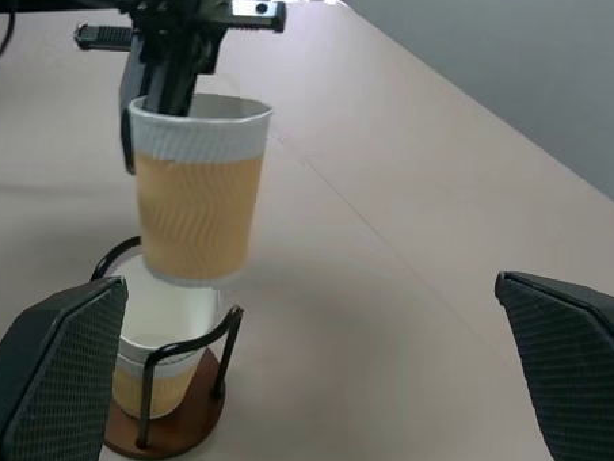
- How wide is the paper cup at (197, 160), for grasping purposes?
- Approximately 59 millimetres
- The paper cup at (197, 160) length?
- Approximately 103 millimetres
